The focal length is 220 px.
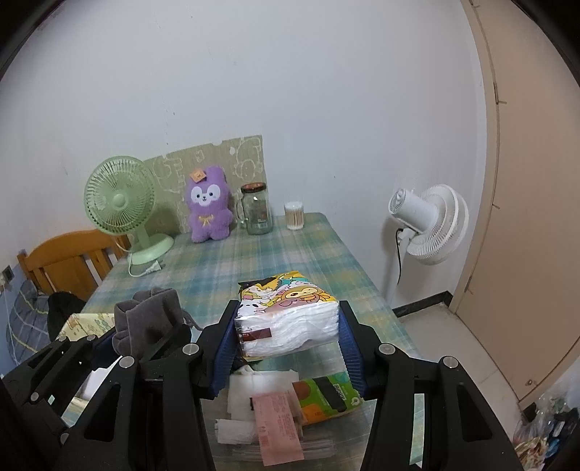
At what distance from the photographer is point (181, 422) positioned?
0.139 feet

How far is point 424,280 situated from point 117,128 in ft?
5.09

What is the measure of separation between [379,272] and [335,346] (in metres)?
0.74

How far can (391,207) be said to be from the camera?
67.2cm

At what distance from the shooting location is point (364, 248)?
0.88 metres

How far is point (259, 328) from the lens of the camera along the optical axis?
0.10 metres

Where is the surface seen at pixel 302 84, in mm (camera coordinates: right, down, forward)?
(43, -512, 557)

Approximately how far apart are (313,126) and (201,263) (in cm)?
52.7

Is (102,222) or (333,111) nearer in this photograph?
(102,222)

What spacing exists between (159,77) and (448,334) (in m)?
1.79

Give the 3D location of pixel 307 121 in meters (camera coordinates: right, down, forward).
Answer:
(0.061, -0.403, 0.620)

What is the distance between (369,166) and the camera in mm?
717

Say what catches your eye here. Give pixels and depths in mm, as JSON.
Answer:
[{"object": "green pack", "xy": [326, 395], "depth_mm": 206}, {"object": "cartoon-printed tissue pack", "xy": [286, 319], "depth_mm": 101}, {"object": "white fan", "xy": [428, 225], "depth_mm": 627}, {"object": "pink slip", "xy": [279, 427], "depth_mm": 176}]

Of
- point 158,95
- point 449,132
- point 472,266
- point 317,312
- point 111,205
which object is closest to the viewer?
point 317,312

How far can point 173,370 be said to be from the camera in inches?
2.50

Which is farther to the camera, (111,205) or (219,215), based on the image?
(219,215)

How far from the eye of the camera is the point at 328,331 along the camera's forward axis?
0.345ft

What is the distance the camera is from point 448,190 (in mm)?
583
